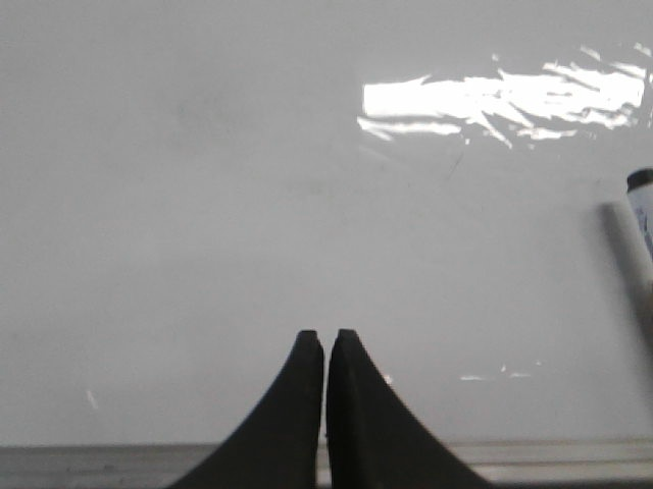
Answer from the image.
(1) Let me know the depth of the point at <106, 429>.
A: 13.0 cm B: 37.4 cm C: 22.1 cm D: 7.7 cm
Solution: C
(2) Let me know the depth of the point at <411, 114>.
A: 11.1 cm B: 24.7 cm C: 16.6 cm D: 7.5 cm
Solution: B
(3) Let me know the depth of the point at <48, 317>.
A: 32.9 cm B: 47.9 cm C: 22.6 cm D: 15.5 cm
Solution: C
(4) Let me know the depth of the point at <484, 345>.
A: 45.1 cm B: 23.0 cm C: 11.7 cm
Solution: B
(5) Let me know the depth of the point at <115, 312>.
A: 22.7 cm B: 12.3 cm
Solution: A
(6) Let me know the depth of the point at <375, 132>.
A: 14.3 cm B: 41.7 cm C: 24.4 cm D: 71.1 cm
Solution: C
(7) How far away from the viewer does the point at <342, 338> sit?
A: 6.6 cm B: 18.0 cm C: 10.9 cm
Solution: C
